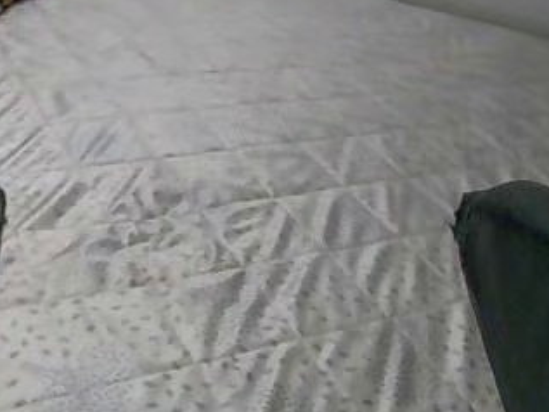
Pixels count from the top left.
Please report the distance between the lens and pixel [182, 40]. Looks like 102.6 cm.
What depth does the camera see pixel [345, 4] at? I'd estimate 129.6 cm.
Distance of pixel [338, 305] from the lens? Somewhere near 64.2 cm.
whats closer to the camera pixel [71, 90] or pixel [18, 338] Pixel [18, 338], it seems.
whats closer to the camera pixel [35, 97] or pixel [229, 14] Closer: pixel [35, 97]
